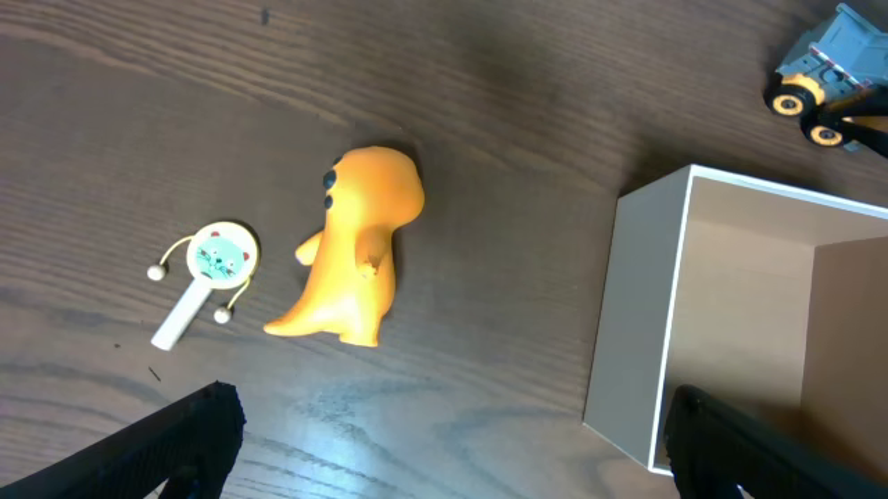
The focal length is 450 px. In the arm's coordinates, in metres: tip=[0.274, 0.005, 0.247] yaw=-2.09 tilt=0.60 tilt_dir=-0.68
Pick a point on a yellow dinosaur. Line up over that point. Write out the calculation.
Yellow dinosaur: at (353, 257)
Spot straight below the gripper: (410, 338)
Offset right in the picture ~ -0.039 m
Offset up in the picture ~ 0.055 m
Picture right, in the arm's axes = (cos(yaw), sin(yaw)) = (cos(-2.09), sin(-2.09)) = (-0.496, -0.868)
Picture up, in the arm's axes = (-sin(yaw), cos(yaw)) = (0.868, -0.496)
Move = offset right * picture right + offset up * picture up = -0.039 * (-0.496, -0.868) + 0.055 * (0.868, -0.496) = (0.067, 0.007) m
New position = tip + move = (0.274, 0.005) + (0.067, 0.007) = (0.341, 0.012) m
Length of the move = sqrt(0.067**2 + 0.007**2) = 0.067 m
Lined up before moving (within 0.02 m)? 0.067 >= 0.02, so no
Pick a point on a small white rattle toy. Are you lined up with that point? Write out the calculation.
Small white rattle toy: at (206, 272)
Spot straight below the gripper: (410, 338)
Offset right in the picture ~ -0.151 m
Offset up in the picture ~ 0.047 m
Picture right, in the arm's axes = (cos(yaw), sin(yaw)) = (cos(-2.09), sin(-2.09)) = (-0.496, -0.868)
Picture up, in the arm's axes = (-sin(yaw), cos(yaw)) = (0.868, -0.496)
Move = offset right * picture right + offset up * picture up = -0.151 * (-0.496, -0.868) + 0.047 * (0.868, -0.496) = (0.116, 0.108) m
New position = tip + move = (0.274, 0.005) + (0.116, 0.108) = (0.390, 0.113) m
Length of the move = sqrt(0.116**2 + 0.108**2) = 0.158 m
Lined up (within 0.02 m)? 0.158 >= 0.02, so no
